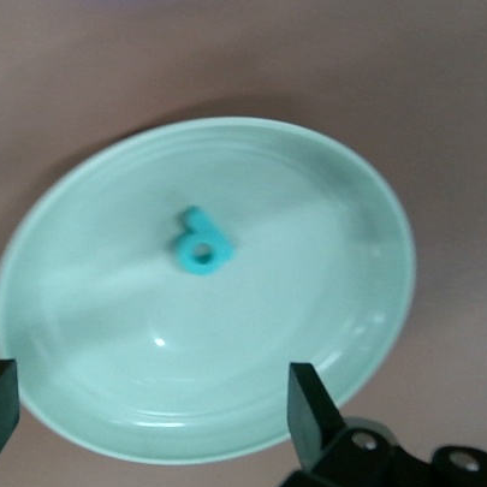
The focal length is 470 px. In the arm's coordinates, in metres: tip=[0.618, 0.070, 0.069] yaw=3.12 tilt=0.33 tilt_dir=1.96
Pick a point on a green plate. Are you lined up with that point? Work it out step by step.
Green plate: pixel (306, 274)
Spot straight below the gripper: (144, 271)
Gap right in the image ≈ 0.083 m
Gap up in the image ≈ -0.012 m
Image right, in the arm's axes = (cos(yaw), sin(yaw)) = (cos(3.12), sin(3.12)) = (-1.000, 0.022)
Image up, in the arm's axes = (-sin(yaw), cos(yaw)) = (-0.022, -1.000)
Move = gap right × image right + gap up × image up = 0.083 × (-1.000, 0.022) + (-0.012) × (-0.022, -1.000) = (-0.083, 0.014) m
Target = tip + move = (0.618, 0.070) + (-0.083, 0.014) = (0.535, 0.084) m
Distance to move = √((-0.083)² + 0.014²) = 0.084 m
Lined up (within 0.02 m)? 0.084 ≥ 0.02, so no
